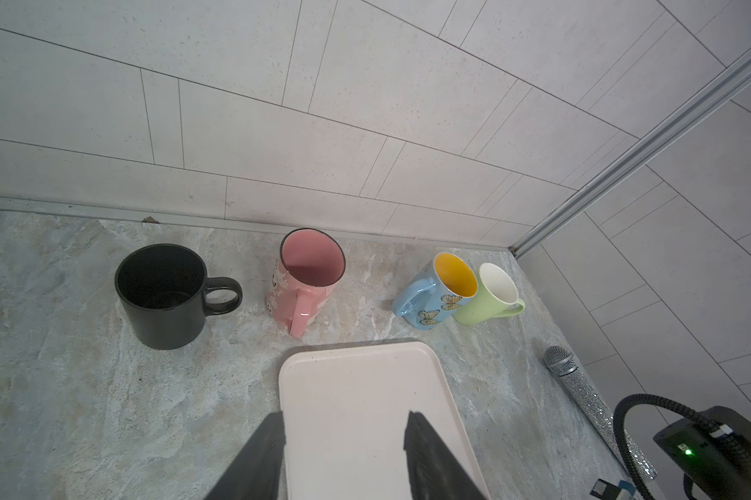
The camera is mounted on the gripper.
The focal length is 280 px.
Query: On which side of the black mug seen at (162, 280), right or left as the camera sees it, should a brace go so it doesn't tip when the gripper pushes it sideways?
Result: Left
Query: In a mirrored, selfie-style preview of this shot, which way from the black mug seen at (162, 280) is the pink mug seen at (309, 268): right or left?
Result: Left
